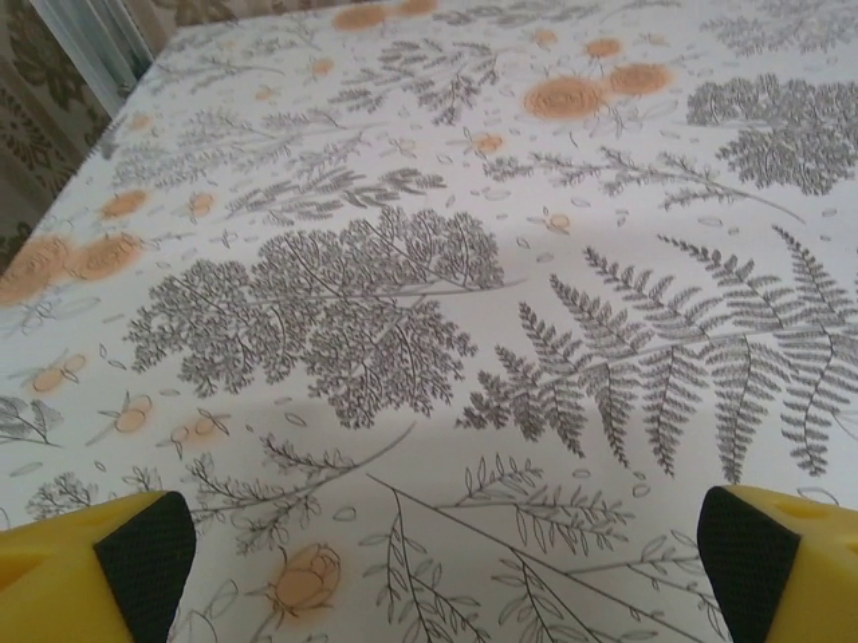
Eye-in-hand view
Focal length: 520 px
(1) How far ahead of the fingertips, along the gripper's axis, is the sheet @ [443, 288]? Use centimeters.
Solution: 12
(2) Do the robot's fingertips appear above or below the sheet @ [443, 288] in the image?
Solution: below
